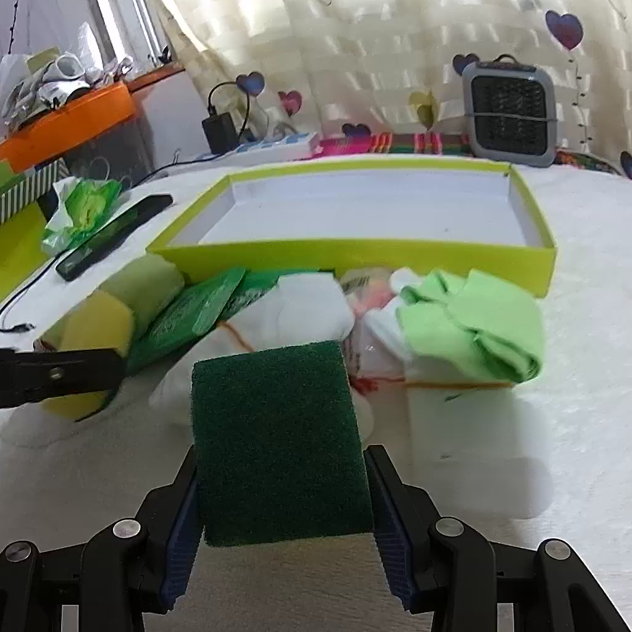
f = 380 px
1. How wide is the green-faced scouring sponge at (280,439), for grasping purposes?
about 4.3 centimetres
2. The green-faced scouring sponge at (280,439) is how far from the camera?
about 9.7 centimetres
